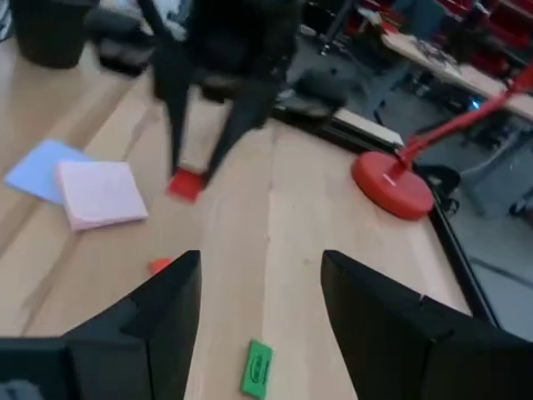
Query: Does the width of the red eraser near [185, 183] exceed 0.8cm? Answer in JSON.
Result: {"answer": true}
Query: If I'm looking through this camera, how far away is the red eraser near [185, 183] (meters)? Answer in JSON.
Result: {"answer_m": 0.223}
